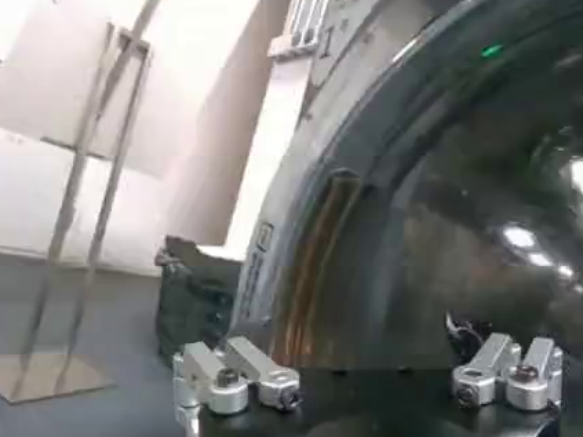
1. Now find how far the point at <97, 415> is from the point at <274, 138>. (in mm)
Close to 1245 mm.
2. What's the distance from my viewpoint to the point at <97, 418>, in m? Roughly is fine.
Its depth is about 1.21 m.
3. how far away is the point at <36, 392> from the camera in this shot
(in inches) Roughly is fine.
Looks like 50 in.
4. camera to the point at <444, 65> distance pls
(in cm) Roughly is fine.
It's 27 cm away.
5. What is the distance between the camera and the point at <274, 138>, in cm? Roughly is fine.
Depth: 201 cm.
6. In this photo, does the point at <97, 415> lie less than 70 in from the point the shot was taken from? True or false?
True
